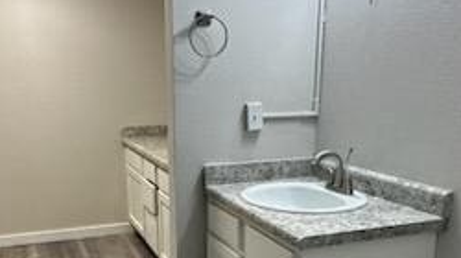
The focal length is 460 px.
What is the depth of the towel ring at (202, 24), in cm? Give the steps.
Endpoints: (208, 11), (208, 60)
Physical size ≈ 20.8 cm
Size in pixels = 60 - 11 = 49 px
Depth = focal length · physical size / size in pixels = 460 · 20.8 / 49 = 195.3 cm
